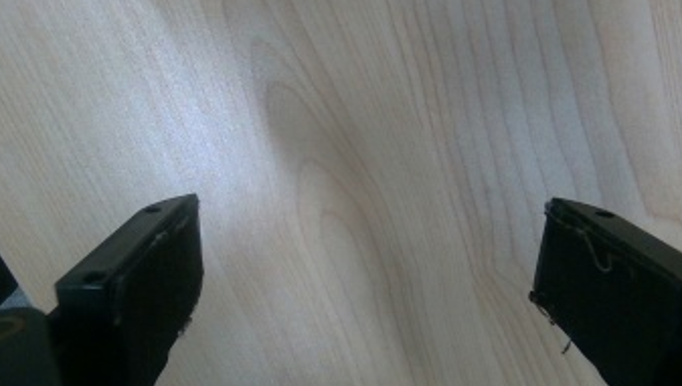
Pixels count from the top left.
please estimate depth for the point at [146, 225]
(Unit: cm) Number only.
8.2
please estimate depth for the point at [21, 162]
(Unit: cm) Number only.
15.7
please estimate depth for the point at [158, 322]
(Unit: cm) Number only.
7.7
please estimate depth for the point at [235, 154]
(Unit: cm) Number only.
16.1
